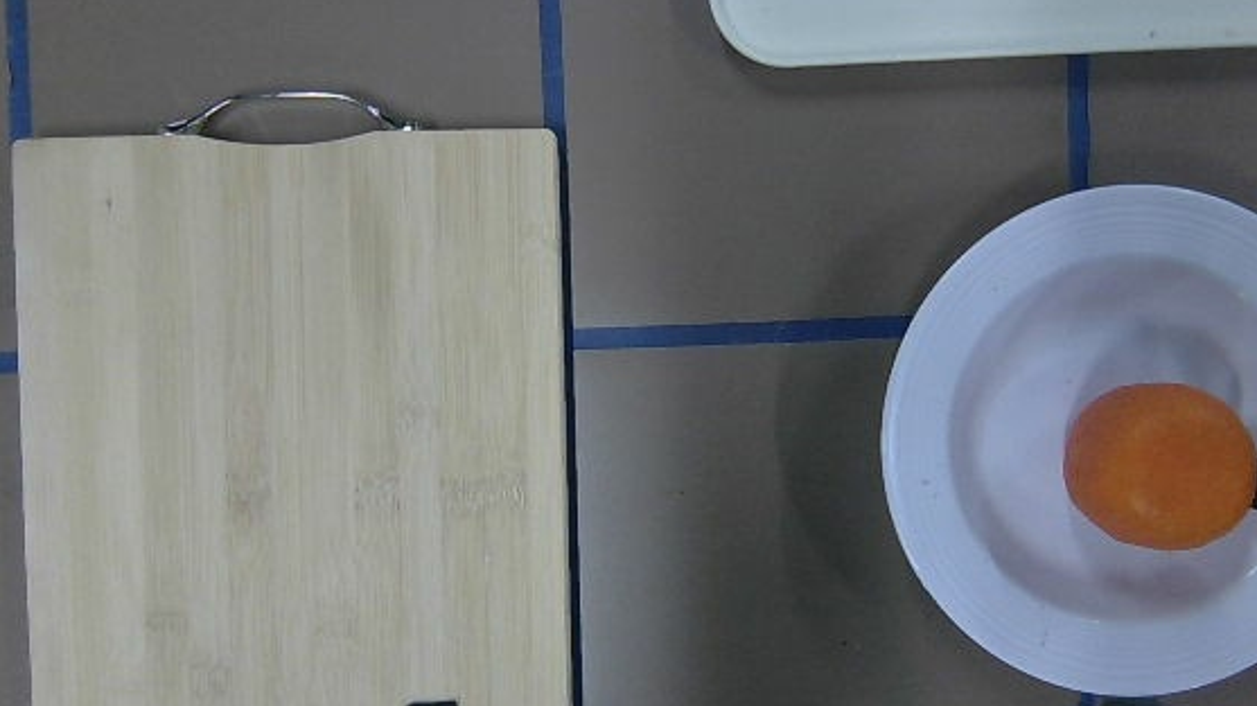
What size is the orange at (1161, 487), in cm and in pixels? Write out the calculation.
True size ≈ 6.8 cm
Edges: (1161, 384), (1161, 549)
Size in pixels = 549 − 384 = 165 px
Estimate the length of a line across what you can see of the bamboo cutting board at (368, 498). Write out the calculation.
True size ≈ 24.3 cm
Edges: (26, 509), (565, 493)
Size in pixels = √((565 − 26)² + (509 − 493)²) = 539 px
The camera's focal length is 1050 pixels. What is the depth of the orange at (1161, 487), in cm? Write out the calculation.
Depth = focal length × true size ÷ size in pixels = 1050 × 6.8 ÷ 165 = 43.3 cm
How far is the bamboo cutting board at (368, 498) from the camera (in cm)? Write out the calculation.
Depth = focal length × true size ÷ size in pixels = 1050 × 24.3 ÷ 539 = 47.3 cm
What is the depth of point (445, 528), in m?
0.47
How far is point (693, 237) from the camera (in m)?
0.48
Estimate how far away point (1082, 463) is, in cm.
44.4
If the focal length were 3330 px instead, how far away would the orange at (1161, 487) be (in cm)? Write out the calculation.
Depth = focal length × true size ÷ size in pixels = 3330 × 6.8 ÷ 165 = 137.2 cm
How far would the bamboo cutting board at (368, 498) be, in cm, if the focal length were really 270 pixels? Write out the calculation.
Depth = focal length × true size ÷ size in pixels = 270 × 24.3 ÷ 539 = 12.2 cm
